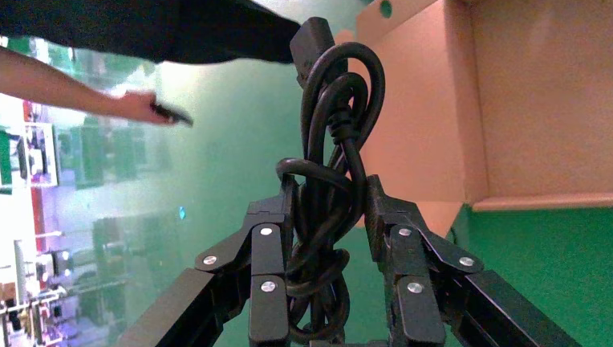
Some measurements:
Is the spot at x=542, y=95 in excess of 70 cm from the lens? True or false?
False.
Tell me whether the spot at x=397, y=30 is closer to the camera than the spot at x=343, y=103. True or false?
False.
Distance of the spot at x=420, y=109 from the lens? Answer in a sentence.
The camera sees the spot at x=420, y=109 at a depth of 42.5 cm.
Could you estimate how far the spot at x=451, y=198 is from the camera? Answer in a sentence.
Measured from the camera, the spot at x=451, y=198 is 39.4 cm away.
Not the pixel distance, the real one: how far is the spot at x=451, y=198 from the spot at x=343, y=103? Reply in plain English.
Straight-line distance, the spot at x=451, y=198 to the spot at x=343, y=103: 28.9 cm.
